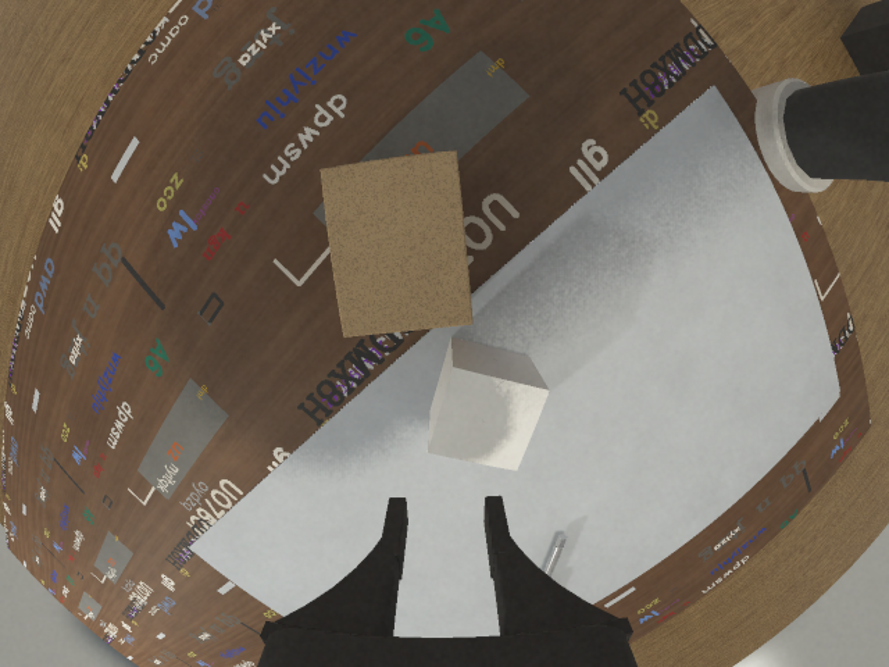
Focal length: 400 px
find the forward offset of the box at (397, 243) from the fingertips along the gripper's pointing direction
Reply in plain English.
The approach-axis offset between the TCP and the box at (397, 243) is 6.7 centimeters.
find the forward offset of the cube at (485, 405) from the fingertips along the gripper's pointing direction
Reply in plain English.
The approach-axis offset between the TCP and the cube at (485, 405) is 6.8 centimeters.
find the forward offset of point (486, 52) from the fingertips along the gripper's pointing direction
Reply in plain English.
The approach-axis offset between the TCP and point (486, 52) is 11.7 centimeters.
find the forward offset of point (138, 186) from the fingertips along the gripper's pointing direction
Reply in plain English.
The approach-axis offset between the TCP and point (138, 186) is 11.9 centimeters.
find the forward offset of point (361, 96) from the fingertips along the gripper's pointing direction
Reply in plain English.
The approach-axis offset between the TCP and point (361, 96) is 11.8 centimeters.
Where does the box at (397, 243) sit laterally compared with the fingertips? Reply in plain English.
The left-right offset of the box at (397, 243) with respect to the end effector is 2.2 centimeters to the left.
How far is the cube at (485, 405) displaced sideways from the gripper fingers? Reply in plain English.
The left/right gap between the gripper fingers and the cube at (485, 405) measures 2.0 centimeters to the right.
